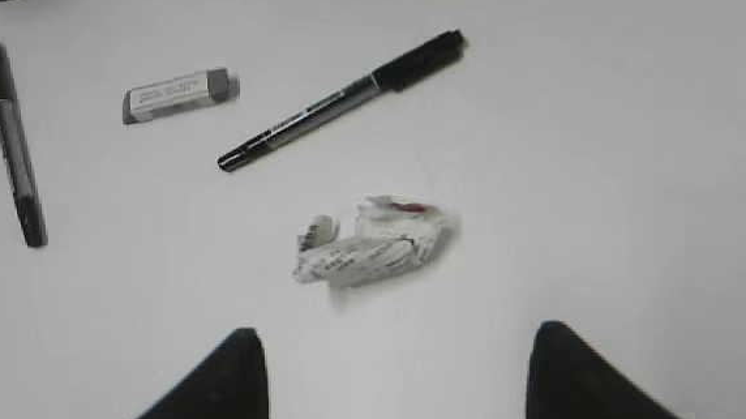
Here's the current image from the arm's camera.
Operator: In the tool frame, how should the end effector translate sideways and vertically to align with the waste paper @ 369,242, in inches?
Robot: left by 0.4 in, down by 1.7 in
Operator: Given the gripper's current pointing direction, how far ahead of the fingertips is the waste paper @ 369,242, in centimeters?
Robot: around 15.9 cm
